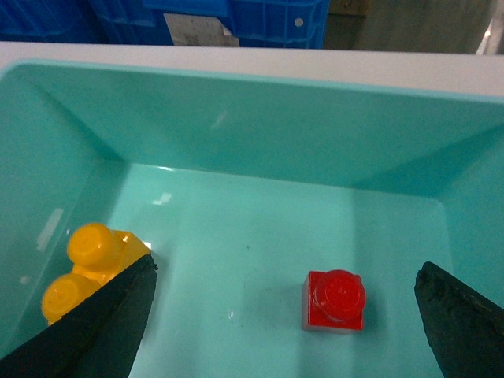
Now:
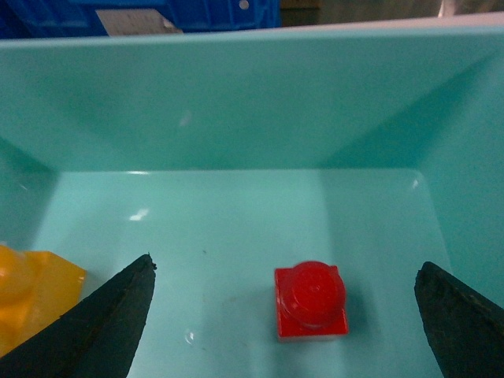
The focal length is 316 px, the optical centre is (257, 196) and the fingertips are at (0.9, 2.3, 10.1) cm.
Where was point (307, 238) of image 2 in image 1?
[336, 247]
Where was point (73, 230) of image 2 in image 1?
[141, 213]
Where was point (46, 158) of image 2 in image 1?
[121, 150]
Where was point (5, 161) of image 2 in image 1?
[91, 148]
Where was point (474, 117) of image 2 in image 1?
[493, 166]
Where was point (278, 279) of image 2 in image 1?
[312, 280]
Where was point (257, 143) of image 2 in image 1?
[302, 162]
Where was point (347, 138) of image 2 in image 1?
[380, 168]
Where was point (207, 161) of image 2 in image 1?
[255, 169]
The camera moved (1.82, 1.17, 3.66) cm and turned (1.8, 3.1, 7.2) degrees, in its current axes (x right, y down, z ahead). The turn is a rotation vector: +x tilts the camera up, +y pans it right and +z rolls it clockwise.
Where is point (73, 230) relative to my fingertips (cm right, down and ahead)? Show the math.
Same point in image 1: (141, 213)
Lens distortion: small
Corrected for the turn = (141, 213) rotated by (-1.8, -3.1, -7.2) degrees = (125, 239)
Parallax in x = 125 - 73 = 52 px
Pixels from centre = 125 - 257 = -132 px
Depth = (focal length * move right - pixels from centre * move ahead) / parallax = (316 * 1.82 - (-132) * 3.66) / 52 = (575.12 - (-483.12)) / 52 = 1058.24 / 52 = 20.4 cm
Right of the camera = (x - centre x) * depth / focal length = (73 - 257) * 20.4 / 316 = -11.9 cm
Down from the camera = (y - centre y) * depth / focal length = (230 - 196) * 20.4 / 316 = 2.2 cm
Offset = (right, down, depth) - fingertips = (-11.9, 2.2, 20.4) - (0.9, 2.3, 10.1) = (-12.8, -0.1, 10.3) cm
Would the fingertips close on that exact spot? no
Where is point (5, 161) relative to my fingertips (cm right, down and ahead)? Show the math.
Same point in image 1: (91, 148)
Lens distortion: small
Corrected for the turn = (91, 148) rotated by (-1.8, -3.1, -7.2) degrees = (65, 180)
Parallax in x = 65 - 5 = 60 px
Pixels from centre = 65 - 257 = -192 px
Depth = (focal length * move right - pixels from centre * move ahead) / parallax = (316 * 1.82 - (-192) * 3.66) / 60 = (575.12 - (-702.72)) / 60 = 1277.84 / 60 = 21.3 cm
Right of the camera = (x - centre x) * depth / focal length = (5 - 257) * 21.3 / 316 = -17.0 cm
Down from the camera = (y - centre y) * depth / focal length = (161 - 196) * 21.3 / 316 = -2.4 cm
Offset = (right, down, depth) - fingertips = (-17.0, -2.4, 21.3) - (0.9, 2.3, 10.1) = (-17.9, -4.7, 11.2) cm
Would the fingertips close on that exact spot? no
